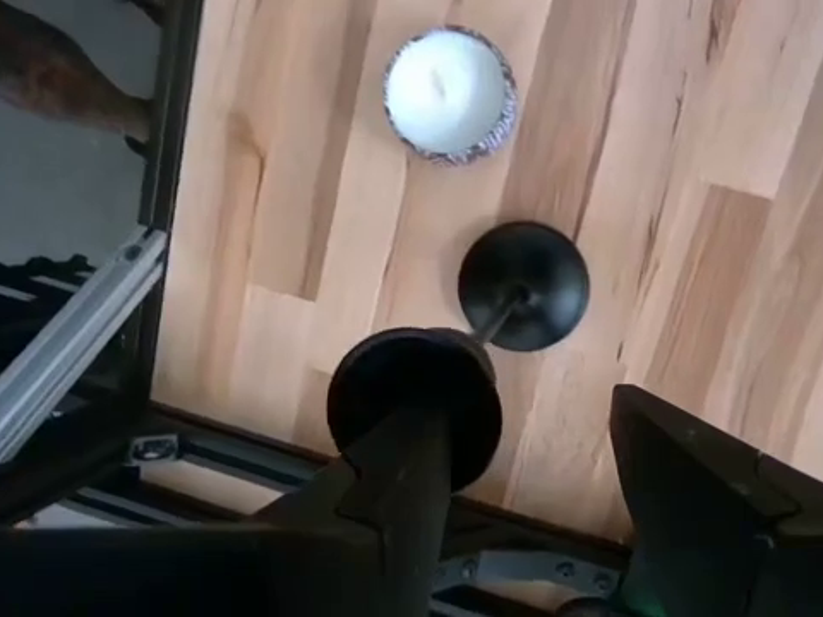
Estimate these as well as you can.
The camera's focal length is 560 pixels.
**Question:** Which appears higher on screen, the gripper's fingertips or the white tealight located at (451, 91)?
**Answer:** the white tealight located at (451, 91)

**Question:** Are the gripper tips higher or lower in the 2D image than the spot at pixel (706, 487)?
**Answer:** higher

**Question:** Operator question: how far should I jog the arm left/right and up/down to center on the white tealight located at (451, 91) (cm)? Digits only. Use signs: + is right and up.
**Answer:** -2.8, +6.0

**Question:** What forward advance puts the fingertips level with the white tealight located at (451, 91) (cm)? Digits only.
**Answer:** 18.1

